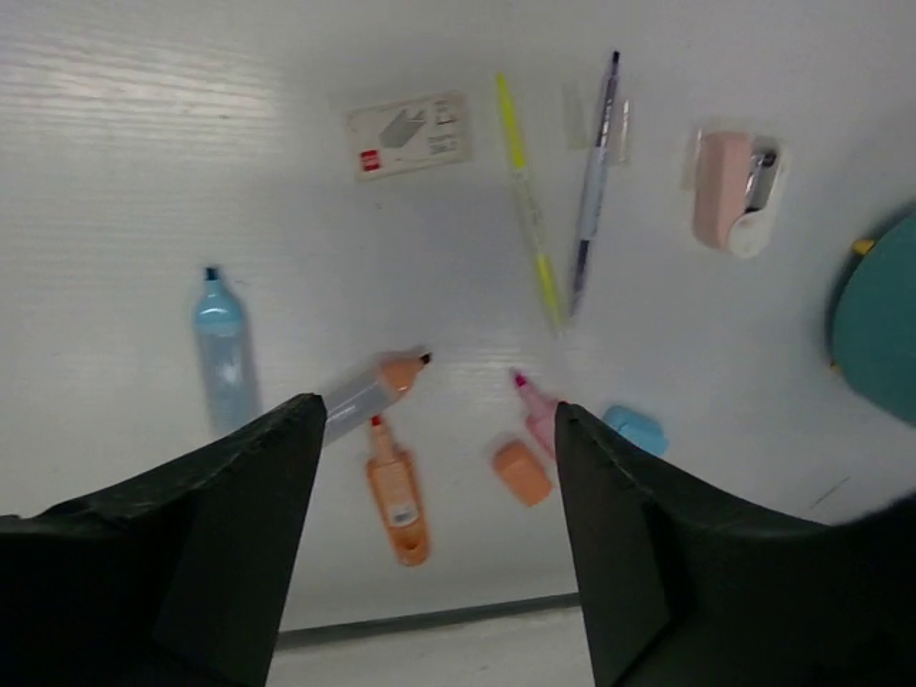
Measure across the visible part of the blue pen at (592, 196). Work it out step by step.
True size ≈ 13.8 cm
Edge pixels: (574, 314), (615, 51)
Apparent size = √((615 − 574)² + (314 − 51)²) = 266 px
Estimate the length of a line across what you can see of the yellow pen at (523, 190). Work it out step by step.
True size ≈ 14.0 cm
Edge pixels: (496, 80), (559, 331)
Apparent size = √((559 − 496)² + (331 − 80)²) = 259 px
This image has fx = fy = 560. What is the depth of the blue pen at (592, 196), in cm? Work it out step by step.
Depth = focal length × true size / apparent size = 560 × 13.8 / 266 = 29.1 cm
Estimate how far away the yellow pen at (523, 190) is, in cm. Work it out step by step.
Depth = focal length × true size / apparent size = 560 × 14.0 / 259 = 30.3 cm
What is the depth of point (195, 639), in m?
0.081
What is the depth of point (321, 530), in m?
0.346
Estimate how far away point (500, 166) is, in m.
0.286
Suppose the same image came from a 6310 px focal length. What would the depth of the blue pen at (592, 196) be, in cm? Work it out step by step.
Depth = focal length × true size / apparent size = 6310 × 13.8 / 266 = 327.4 cm
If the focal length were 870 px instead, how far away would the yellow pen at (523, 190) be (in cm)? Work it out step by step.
Depth = focal length × true size / apparent size = 870 × 14.0 / 259 = 47.0 cm
